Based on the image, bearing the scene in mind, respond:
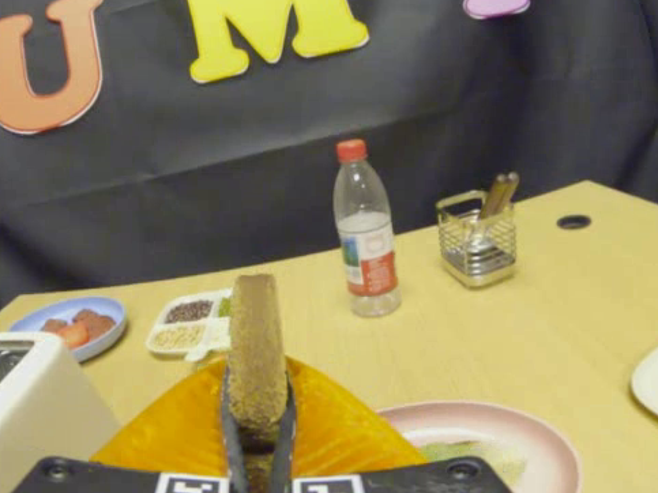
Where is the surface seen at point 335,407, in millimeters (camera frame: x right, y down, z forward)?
(3, 52, 114)

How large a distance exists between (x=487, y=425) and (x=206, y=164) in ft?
2.31

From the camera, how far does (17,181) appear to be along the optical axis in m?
0.72

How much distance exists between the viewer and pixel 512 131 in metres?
0.87

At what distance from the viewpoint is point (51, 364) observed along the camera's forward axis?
0.22 m

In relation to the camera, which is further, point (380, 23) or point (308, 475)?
point (380, 23)

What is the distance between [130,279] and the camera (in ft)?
2.76

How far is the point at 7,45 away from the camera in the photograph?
634mm

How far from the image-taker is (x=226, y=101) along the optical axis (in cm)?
77.0

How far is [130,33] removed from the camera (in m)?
0.69

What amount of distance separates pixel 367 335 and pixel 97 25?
810mm

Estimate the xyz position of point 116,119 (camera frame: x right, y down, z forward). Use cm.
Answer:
(-40.9, -27.0, 74.1)

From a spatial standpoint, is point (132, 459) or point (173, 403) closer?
point (132, 459)

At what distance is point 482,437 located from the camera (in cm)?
28.4

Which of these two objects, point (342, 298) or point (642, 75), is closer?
point (342, 298)

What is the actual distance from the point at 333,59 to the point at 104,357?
0.71 m

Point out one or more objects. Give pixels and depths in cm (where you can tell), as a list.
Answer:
- orange mat [345,437]: 9.9 cm
- wooden table [590,293]: 44.5 cm
- small divided dish [192,323]: 54.6 cm
- water bottle [365,228]
- pink plate [529,456]

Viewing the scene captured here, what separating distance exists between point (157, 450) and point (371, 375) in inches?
13.81
